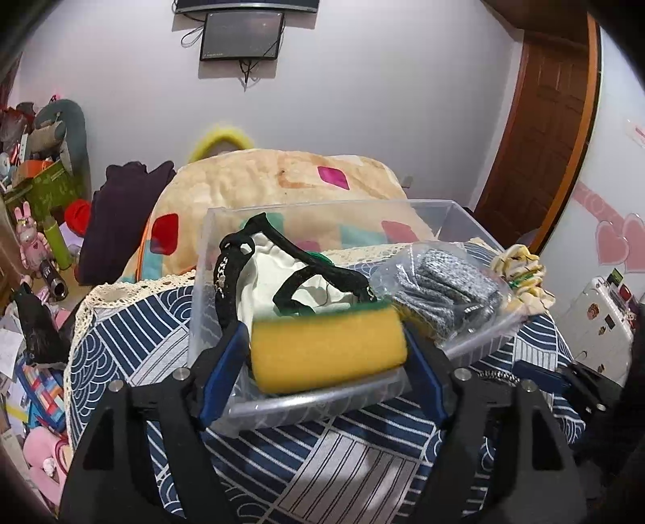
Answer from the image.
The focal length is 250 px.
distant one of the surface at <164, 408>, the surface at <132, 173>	the surface at <132, 173>
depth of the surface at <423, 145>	1.552 m
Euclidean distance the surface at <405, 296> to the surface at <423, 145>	1.791 m
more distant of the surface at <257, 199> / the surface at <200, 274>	the surface at <257, 199>
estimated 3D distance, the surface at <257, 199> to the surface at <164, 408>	0.517 m
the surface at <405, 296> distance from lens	0.136 m
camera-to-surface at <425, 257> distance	0.145 m
